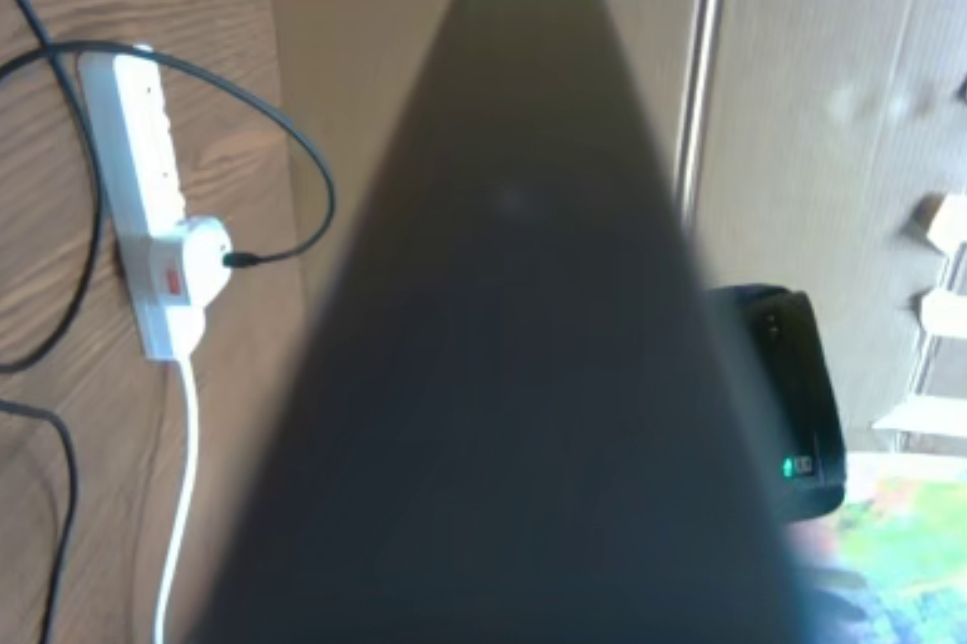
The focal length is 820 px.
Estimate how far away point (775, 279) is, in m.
0.932
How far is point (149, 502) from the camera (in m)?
0.574
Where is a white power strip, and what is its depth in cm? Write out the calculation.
Pixel: (171, 244)
Edge pixels: (127, 55), (197, 339)
Size in pixels = √((197 − 127)² + (339 − 55)²) = 292 px
Physical size ≈ 19.4 cm
Depth = focal length × physical size ÷ size in pixels = 820 × 19.4 ÷ 292 = 54.5 cm
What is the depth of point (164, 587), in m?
0.601
